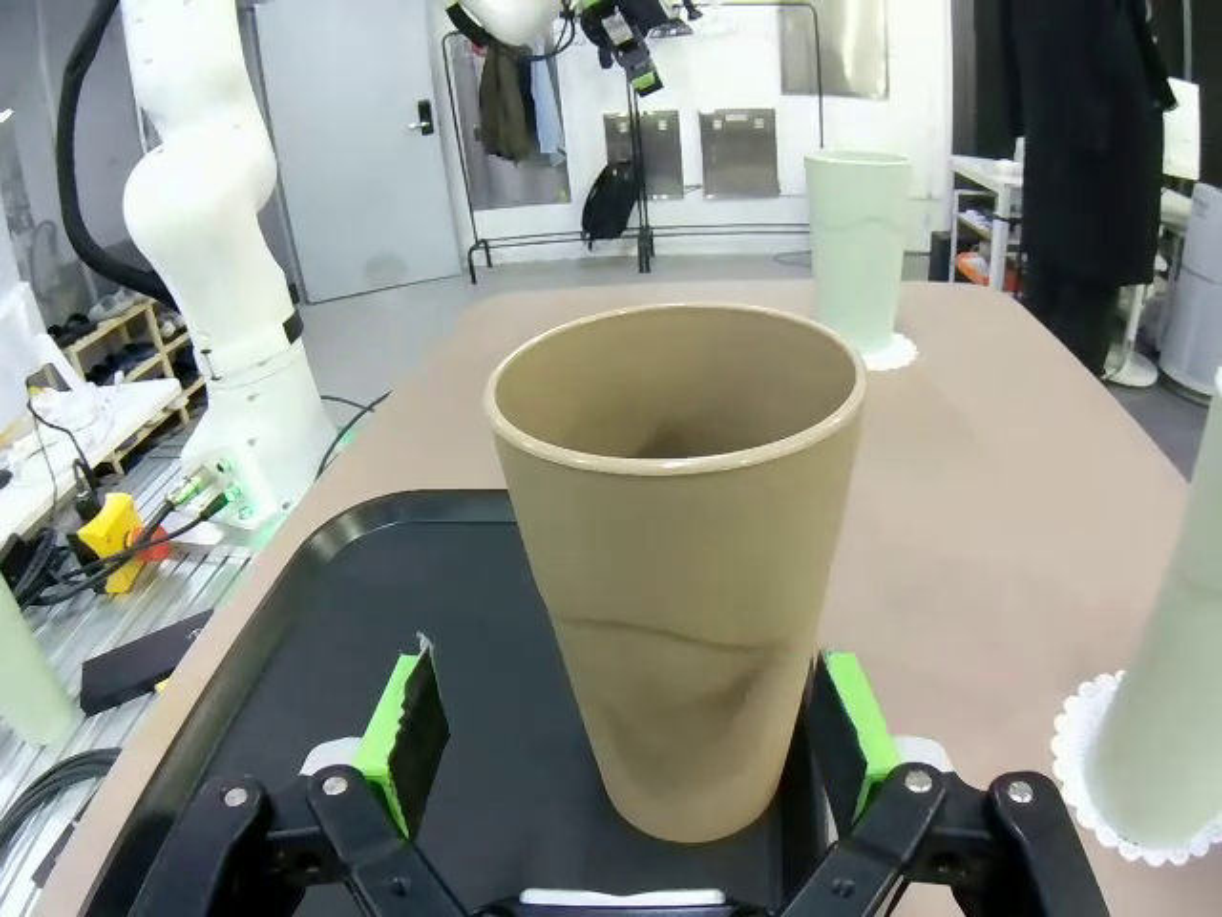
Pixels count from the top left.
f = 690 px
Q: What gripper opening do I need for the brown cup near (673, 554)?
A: The brown cup near (673, 554) is approximately 2.8 inches in width.
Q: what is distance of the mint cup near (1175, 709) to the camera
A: The depth at the mint cup near (1175, 709) is 6.1 inches.
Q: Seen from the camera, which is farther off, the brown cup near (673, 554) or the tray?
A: Between the brown cup near (673, 554) and the tray, the more distant from the lens is the tray.
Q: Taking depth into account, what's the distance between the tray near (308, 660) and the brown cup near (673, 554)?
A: As the crow flies, the tray to the brown cup near (673, 554) is 9.6 inches.
